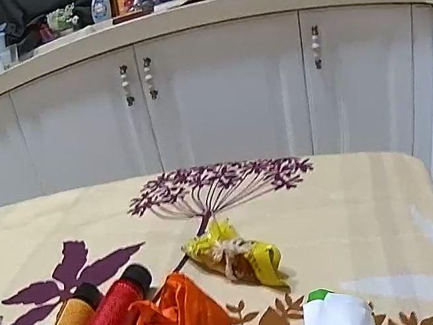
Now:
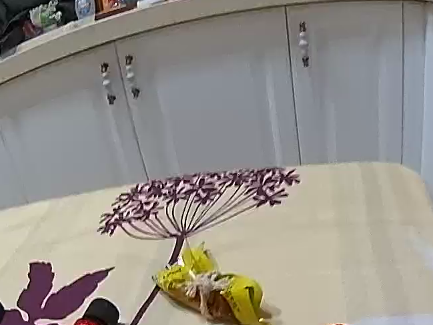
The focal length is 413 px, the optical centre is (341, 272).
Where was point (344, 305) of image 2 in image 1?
[351, 267]
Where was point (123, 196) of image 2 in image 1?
[150, 183]
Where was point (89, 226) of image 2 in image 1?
[119, 209]
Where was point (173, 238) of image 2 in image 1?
[199, 217]
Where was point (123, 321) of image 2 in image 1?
[155, 285]
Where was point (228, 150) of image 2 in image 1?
[244, 150]
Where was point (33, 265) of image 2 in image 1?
[67, 243]
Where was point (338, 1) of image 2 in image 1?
[349, 5]
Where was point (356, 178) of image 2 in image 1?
[364, 164]
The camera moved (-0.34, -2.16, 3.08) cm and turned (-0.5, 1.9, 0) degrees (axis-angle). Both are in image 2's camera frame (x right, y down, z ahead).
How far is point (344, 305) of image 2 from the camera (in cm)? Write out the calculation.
Same point in image 1: (351, 267)
Lens distortion: small
Corrected for the turn = (351, 267) rotated by (0.5, -1.9, 0) degrees = (337, 263)
Shift in y = 263 - 305 = -42 px
Pixels from centre = 263 - 272 = -9 px
Depth = (focal length × move down - pixels from centre × move ahead) / shift = (413 × (-2.16) - (-9) × 3.08) / (-42) = (-892.08 - (-27.72)) / (-42) = -864.36 / (-42) = 20.6 cm
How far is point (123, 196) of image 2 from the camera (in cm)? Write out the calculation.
Same point in image 1: (150, 183)
Lens distortion: too large to triangulate
Depth ≈ 32.7 cm
